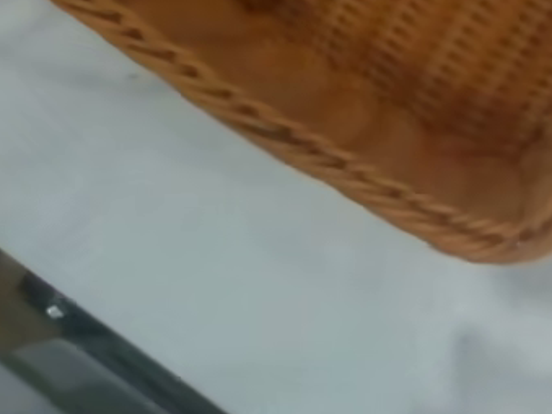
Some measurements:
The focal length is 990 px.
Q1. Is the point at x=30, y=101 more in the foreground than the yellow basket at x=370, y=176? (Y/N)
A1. N

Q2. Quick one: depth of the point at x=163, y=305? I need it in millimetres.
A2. 447 millimetres

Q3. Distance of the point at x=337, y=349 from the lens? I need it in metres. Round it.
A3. 0.43 metres

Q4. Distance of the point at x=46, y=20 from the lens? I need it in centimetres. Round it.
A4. 46 centimetres

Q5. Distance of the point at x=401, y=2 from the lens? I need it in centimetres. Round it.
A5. 42 centimetres

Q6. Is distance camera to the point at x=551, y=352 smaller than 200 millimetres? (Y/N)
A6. N

